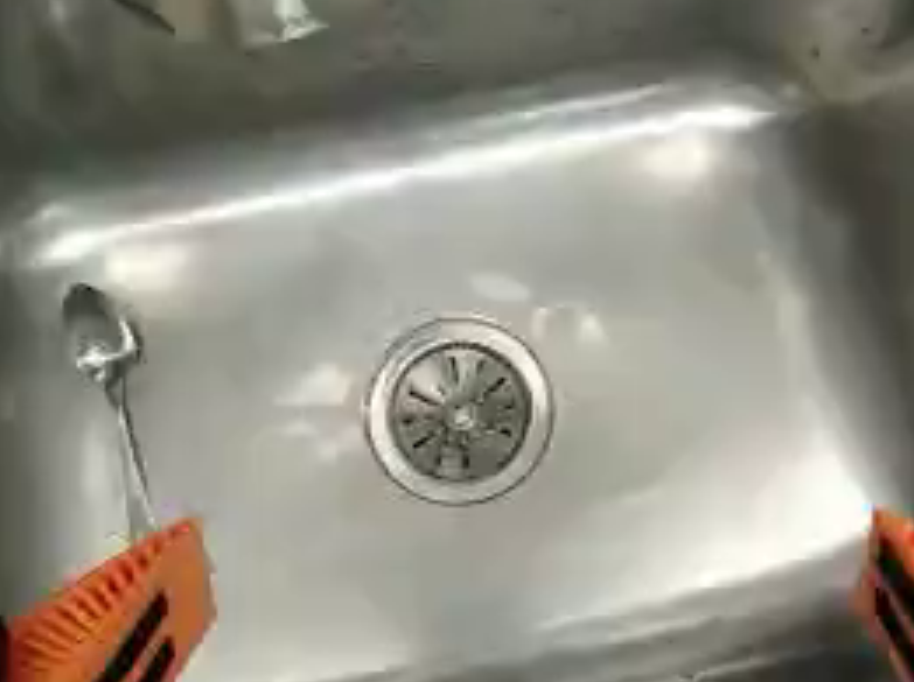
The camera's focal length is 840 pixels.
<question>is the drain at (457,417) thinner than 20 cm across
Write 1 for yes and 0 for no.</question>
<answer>1</answer>
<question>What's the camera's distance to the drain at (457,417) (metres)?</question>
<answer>0.514 m</answer>
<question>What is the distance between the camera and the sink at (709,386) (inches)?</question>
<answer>20.4 in</answer>
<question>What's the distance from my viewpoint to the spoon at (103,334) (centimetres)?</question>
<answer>49.4 cm</answer>
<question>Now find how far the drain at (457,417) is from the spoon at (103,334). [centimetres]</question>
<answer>21.4 cm</answer>
